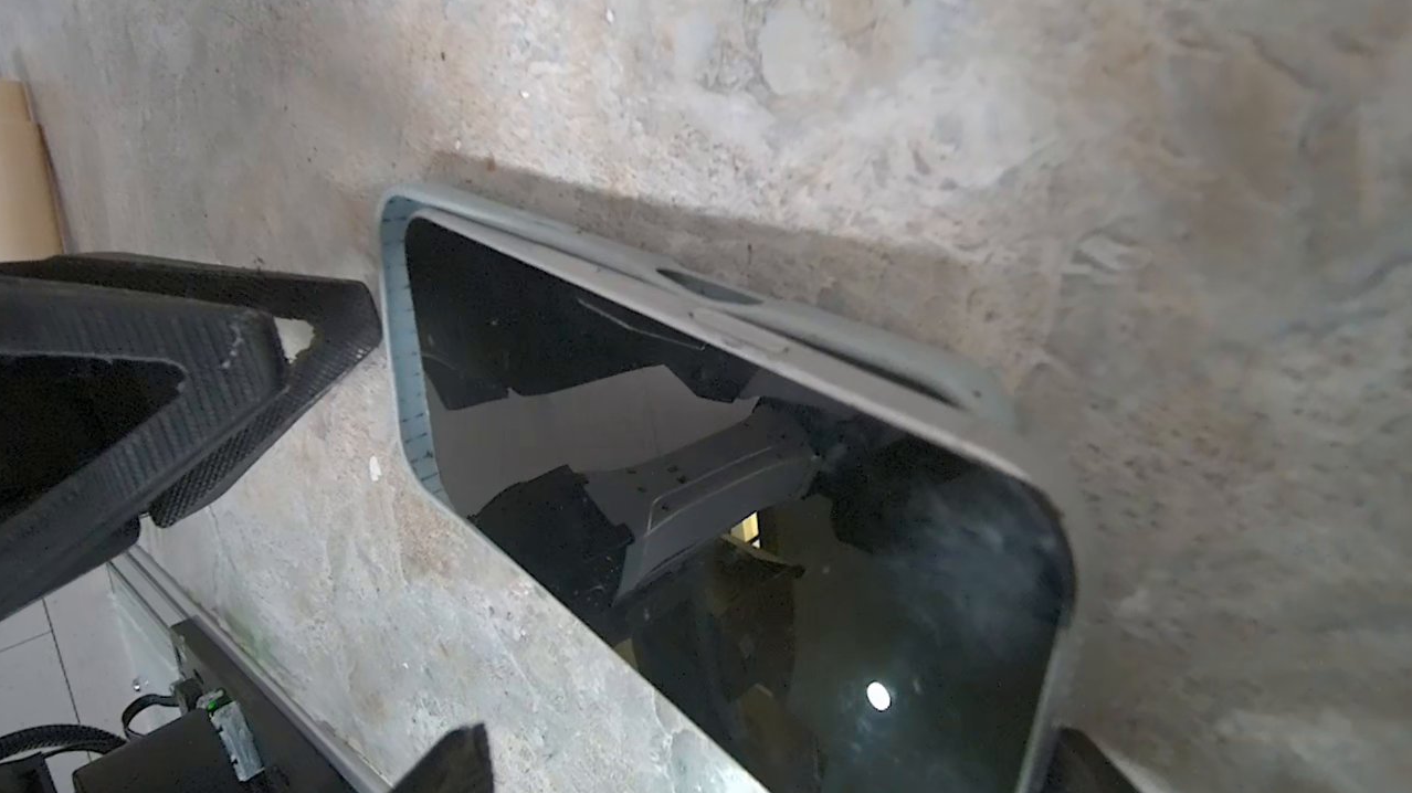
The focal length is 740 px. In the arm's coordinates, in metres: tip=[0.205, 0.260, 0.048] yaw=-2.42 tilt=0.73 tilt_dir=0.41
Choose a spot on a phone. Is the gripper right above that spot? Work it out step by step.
Phone: at (766, 488)
Spot straight below the gripper: (833, 683)
Offset right in the image ≈ -0.012 m
Offset up in the image ≈ 0.025 m
Image right, in the arm's axes = (cos(yaw), sin(yaw)) = (cos(-2.42), sin(-2.42)) = (-0.751, -0.661)
Image up, in the arm's axes = (-sin(yaw), cos(yaw)) = (0.661, -0.751)
Move = offset right × image right + offset up × image up = -0.012 × (-0.751, -0.661) + 0.025 × (0.661, -0.751) = (0.026, -0.011) m
Goal = tip + move = (0.205, 0.260) + (0.026, -0.011) = (0.231, 0.249) m
Length of the move = √(0.026² + (-0.011)²) = 0.028 m
Lined up (within 0.02 m)? 0.028 ≥ 0.02, so no
